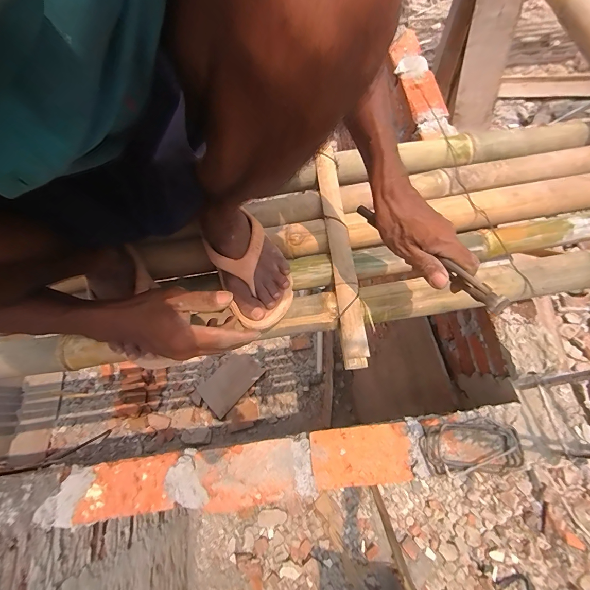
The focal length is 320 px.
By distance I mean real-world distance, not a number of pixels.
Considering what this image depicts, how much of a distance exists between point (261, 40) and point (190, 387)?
8.315 ft

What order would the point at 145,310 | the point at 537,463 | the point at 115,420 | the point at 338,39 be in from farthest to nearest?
the point at 115,420
the point at 537,463
the point at 145,310
the point at 338,39

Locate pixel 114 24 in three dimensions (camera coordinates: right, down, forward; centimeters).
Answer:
(-8.5, -12.6, 14.9)

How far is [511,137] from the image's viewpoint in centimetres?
61.3

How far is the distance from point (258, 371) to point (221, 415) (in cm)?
39.9

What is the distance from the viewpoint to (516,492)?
200.6 centimetres

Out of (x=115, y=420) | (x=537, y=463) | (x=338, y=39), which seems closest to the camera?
(x=338, y=39)

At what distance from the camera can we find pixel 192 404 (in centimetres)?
234.5

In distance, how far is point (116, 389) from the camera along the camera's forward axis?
2431mm

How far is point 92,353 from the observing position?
511 millimetres

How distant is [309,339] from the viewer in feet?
7.876

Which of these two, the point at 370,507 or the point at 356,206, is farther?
the point at 370,507

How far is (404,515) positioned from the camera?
1.998 metres

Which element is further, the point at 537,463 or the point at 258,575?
the point at 258,575

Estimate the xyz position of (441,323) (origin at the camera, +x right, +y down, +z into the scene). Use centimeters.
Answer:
(34.7, 6.8, 75.2)

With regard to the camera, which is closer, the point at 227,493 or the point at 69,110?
the point at 69,110

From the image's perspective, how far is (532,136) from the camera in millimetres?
606

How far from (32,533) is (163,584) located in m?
1.025

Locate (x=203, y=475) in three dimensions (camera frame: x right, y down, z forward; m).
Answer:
(-0.141, 0.280, 0.491)

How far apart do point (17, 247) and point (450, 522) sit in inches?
100.58

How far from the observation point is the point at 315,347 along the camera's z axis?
2.380 meters

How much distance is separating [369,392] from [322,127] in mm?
1623

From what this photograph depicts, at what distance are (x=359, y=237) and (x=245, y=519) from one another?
84.62 inches
